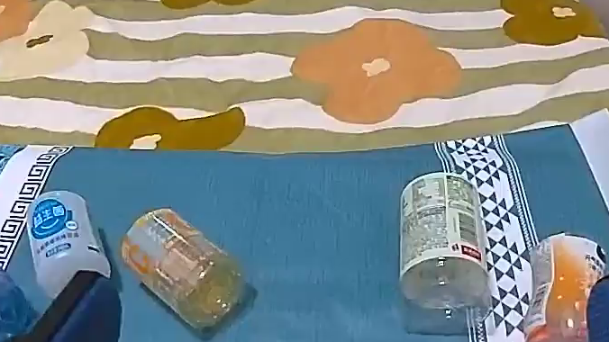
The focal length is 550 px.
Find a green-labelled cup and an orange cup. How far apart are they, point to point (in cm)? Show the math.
Green-labelled cup: at (440, 248), depth ≈ 36.0 cm
Orange cup: at (563, 302), depth ≈ 32.9 cm
Gap in the image plane ≈ 8.5 cm
Depth gap = 36.0 - 32.9 = 3.1 cm
Distance = sqrt(gap in the image plane^2 + depth gap^2) = sqrt(8.5^2 + 3.1^2) = 9.0 cm
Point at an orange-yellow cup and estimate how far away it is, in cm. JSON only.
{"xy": [182, 268], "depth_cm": 35.6}
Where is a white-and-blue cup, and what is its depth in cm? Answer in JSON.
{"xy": [65, 241], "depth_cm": 36.7}
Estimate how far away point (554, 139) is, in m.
0.536
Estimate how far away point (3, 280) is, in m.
0.347
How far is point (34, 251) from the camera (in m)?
0.367
